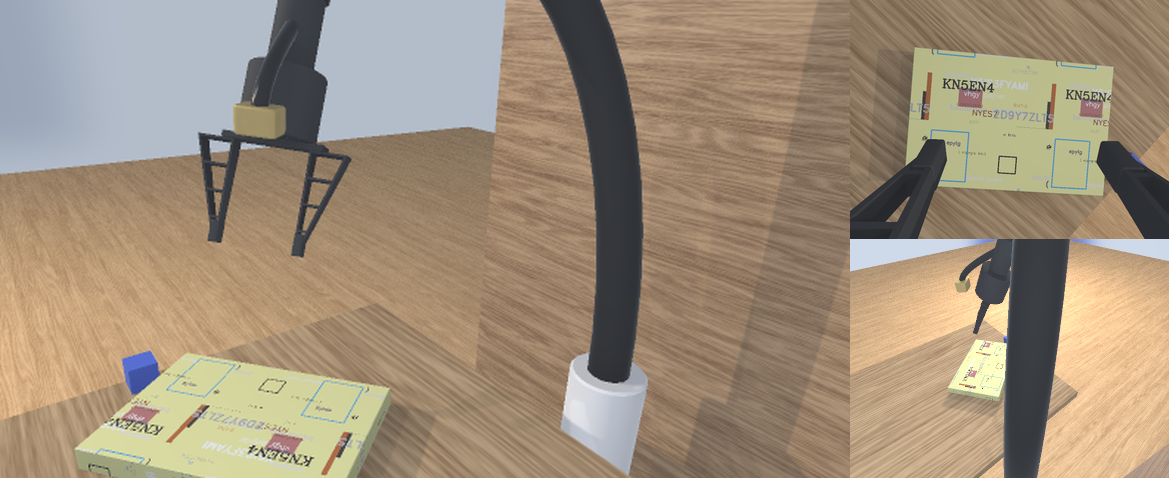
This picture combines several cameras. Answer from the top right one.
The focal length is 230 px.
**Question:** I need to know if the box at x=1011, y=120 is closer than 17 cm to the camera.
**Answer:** No

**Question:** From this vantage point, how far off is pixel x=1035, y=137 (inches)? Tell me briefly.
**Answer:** The distance between the lens and pixel x=1035, y=137 is 11.4 in.

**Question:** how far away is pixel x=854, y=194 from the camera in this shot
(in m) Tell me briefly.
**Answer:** Pixel x=854, y=194 appears at a camera distance of 0.287 m.

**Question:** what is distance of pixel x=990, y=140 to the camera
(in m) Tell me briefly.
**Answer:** The distance between the lens and pixel x=990, y=140 is 0.283 m.

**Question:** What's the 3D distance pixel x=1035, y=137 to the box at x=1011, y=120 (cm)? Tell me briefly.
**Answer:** The direct distance between pixel x=1035, y=137 and the box at x=1011, y=120 works out to 3.7 cm.

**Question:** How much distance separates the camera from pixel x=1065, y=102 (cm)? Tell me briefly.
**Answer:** The camera is separated from pixel x=1065, y=102 by 29.4 cm.

